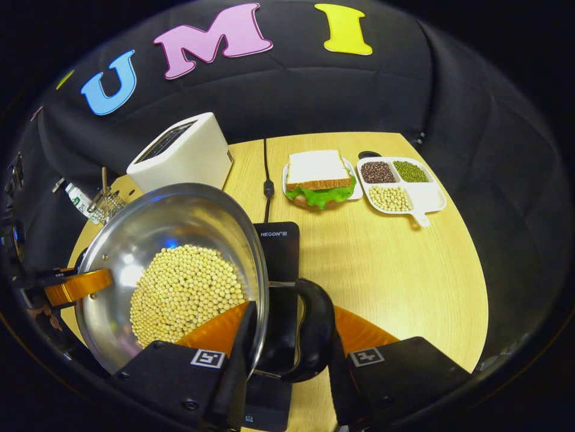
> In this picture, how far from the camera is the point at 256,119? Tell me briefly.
I'd say 57.8 centimeters.
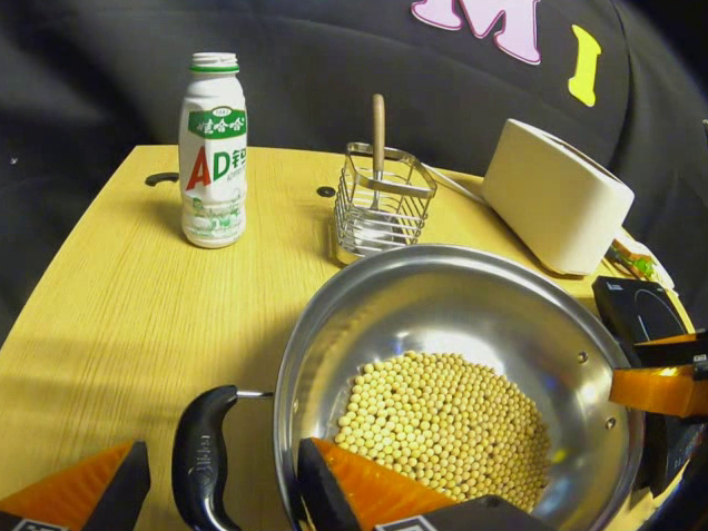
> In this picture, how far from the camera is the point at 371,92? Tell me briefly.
I'd say 61.2 centimeters.
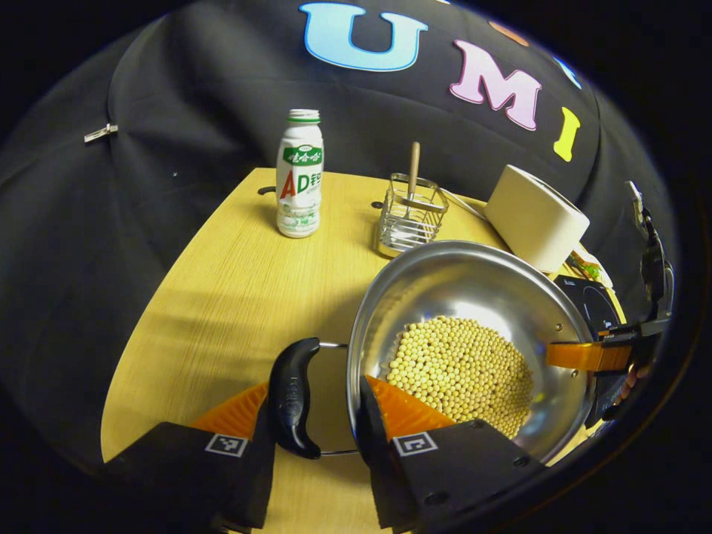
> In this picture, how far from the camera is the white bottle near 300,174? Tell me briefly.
I'd say 26.1 centimeters.
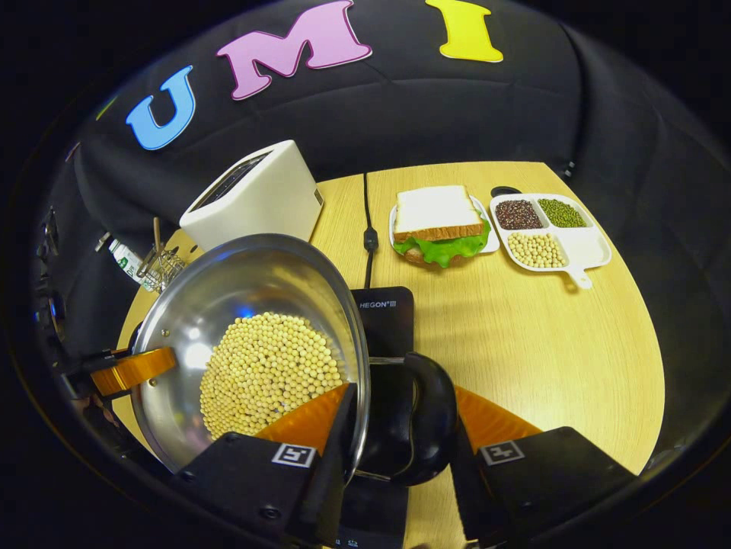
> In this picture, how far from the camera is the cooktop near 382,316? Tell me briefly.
I'd say 21.5 centimeters.
